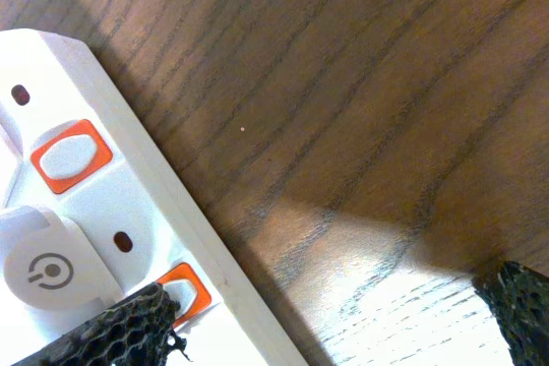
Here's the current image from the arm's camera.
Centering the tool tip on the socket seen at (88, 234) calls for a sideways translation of 7.0 cm left.
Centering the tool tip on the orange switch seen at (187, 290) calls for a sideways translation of 4.0 cm left.
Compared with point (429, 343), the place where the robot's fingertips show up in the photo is higher.
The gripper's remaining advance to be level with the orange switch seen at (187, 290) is 0.6 cm.
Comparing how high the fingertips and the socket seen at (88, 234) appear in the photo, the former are lower.
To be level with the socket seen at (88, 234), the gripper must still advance 1.2 cm.
